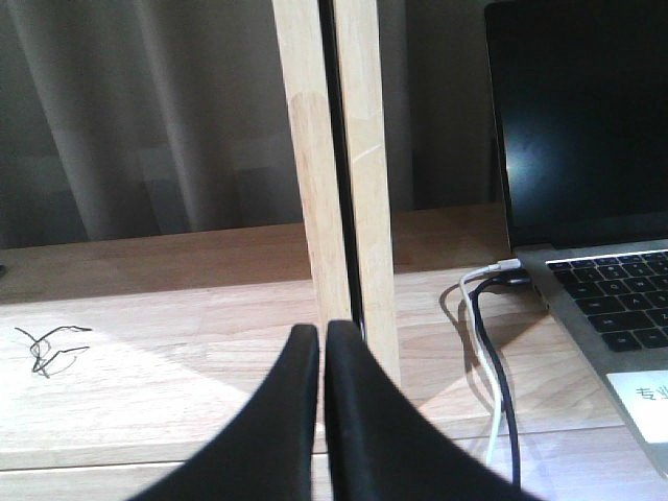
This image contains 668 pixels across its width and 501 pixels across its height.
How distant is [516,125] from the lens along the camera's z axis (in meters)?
0.450

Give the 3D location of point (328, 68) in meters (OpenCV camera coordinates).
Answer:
(0.003, -0.070, 0.226)

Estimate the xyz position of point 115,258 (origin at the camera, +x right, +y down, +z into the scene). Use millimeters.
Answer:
(-218, 31, 555)

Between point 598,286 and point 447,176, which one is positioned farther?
point 447,176

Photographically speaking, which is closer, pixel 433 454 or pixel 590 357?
pixel 433 454

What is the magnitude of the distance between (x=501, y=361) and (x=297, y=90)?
0.765 feet

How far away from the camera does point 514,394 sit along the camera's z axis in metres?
0.322

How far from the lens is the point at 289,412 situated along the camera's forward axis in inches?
2.96

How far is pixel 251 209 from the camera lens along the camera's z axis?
27.13 inches

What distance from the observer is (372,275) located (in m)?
0.271

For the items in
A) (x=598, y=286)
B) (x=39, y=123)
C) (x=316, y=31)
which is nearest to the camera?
(x=316, y=31)

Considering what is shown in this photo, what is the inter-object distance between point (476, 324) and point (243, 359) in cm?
16.7

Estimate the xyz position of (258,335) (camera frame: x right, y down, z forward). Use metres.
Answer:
(-0.048, 0.082, 0.400)

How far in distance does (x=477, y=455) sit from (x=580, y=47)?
13.57 inches

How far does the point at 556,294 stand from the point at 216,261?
311 mm

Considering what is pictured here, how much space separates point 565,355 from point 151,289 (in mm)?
349

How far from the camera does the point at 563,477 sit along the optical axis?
32.9 centimetres

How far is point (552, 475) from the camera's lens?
328 millimetres

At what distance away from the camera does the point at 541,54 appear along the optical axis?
0.450 m

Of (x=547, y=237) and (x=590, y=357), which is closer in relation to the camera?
(x=590, y=357)

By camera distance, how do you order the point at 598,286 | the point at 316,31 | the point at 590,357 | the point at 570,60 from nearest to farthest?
the point at 316,31 < the point at 590,357 < the point at 598,286 < the point at 570,60

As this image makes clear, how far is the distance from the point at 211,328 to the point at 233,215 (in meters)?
0.287

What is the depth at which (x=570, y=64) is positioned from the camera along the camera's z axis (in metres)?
0.447
